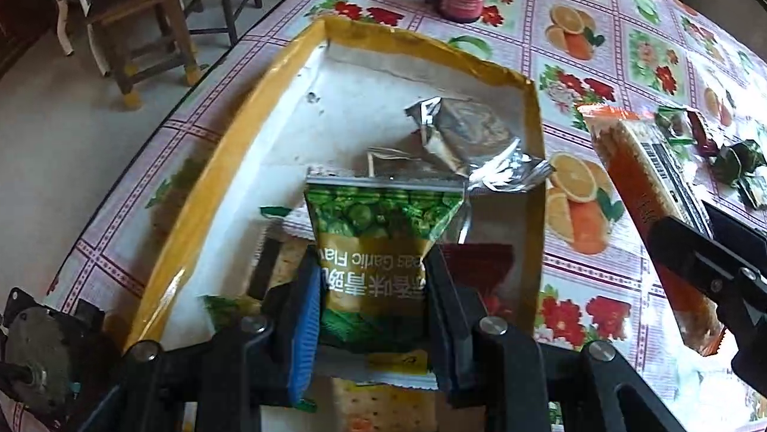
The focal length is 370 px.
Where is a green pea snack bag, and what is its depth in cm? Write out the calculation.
Pixel: (375, 228)
Edges: (378, 352), (384, 179)
Size in the image = √((384 - 378)² + (352 - 179)²) = 173 px
True size ≈ 5.3 cm
Depth = focal length × true size / size in the image = 370 × 5.3 / 173 = 11.3 cm
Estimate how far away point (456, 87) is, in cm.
29.3
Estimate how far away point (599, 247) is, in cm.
22.2
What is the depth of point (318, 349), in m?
0.100
